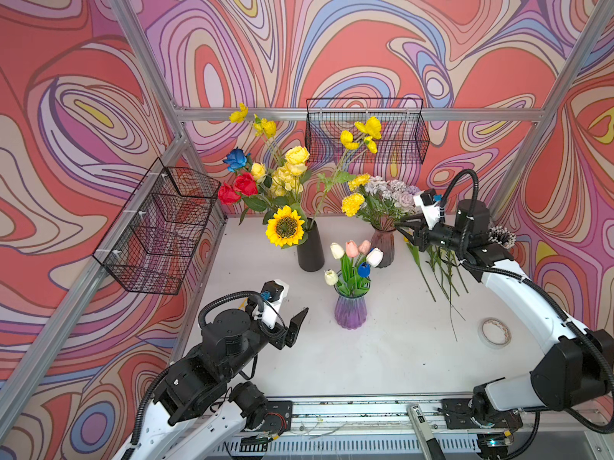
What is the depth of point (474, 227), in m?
0.592
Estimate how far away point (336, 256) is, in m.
0.735
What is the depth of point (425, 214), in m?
0.671
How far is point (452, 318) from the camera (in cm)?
93.1
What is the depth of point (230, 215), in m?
1.260
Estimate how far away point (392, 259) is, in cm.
103.2
